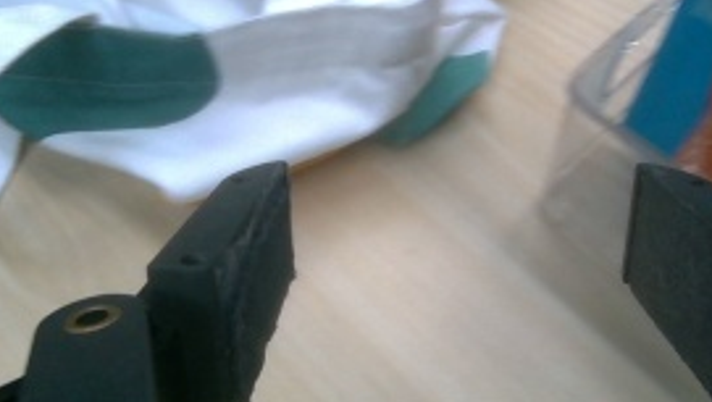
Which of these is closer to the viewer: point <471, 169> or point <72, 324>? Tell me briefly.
Point <72, 324> is closest.
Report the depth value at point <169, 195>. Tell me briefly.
0.216 meters, roughly.
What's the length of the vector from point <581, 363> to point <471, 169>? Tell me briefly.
That's roughly 0.090 meters.
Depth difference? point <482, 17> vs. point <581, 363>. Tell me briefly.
0.053 meters farther.
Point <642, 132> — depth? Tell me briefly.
Roughly 0.220 meters from the viewpoint.
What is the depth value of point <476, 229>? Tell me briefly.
About 0.235 meters from the camera.
